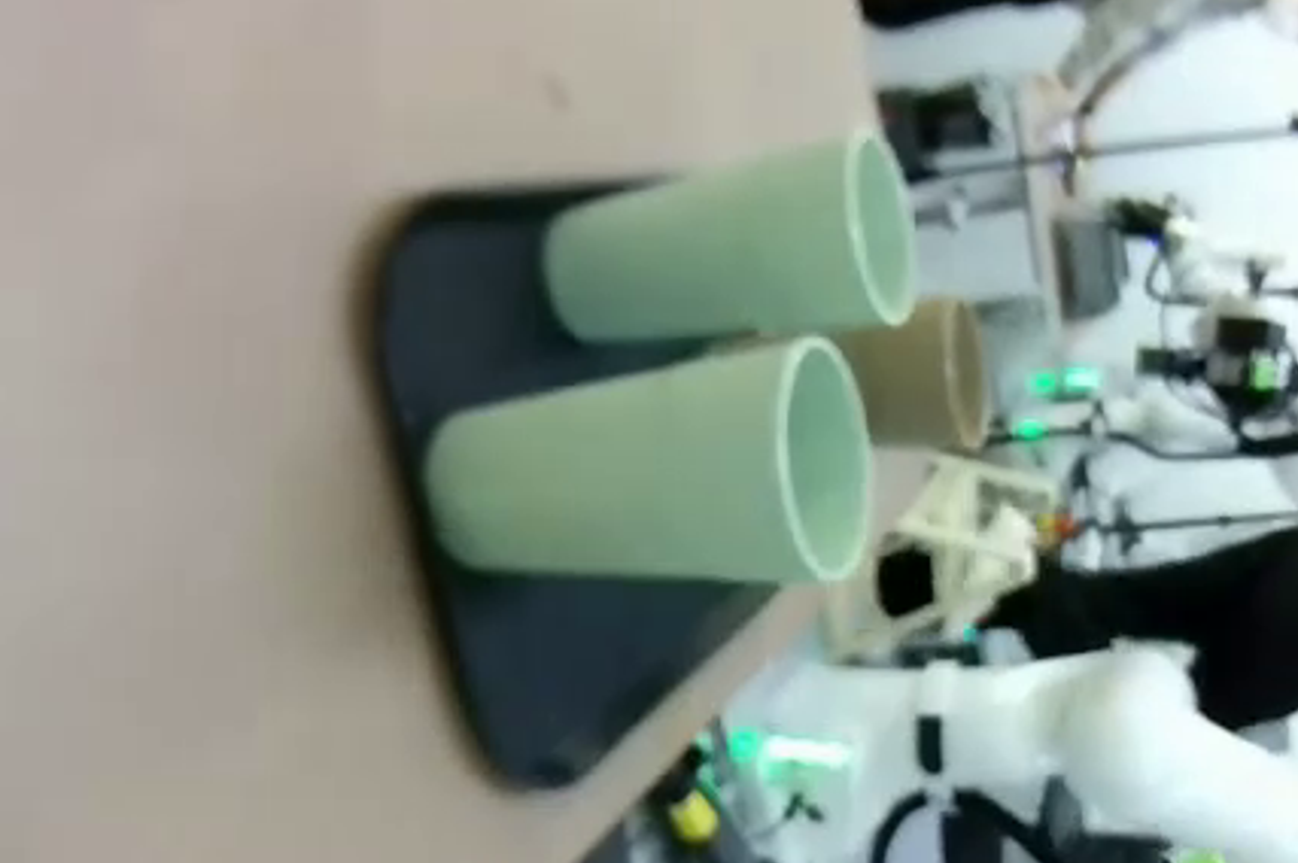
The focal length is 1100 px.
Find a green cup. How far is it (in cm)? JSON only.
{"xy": [779, 241], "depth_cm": 44.8}
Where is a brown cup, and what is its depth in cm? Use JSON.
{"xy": [922, 369], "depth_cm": 57.4}
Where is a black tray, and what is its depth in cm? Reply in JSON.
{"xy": [563, 663], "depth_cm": 50.5}
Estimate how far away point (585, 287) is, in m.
0.504
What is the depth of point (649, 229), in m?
0.481
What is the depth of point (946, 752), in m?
0.931
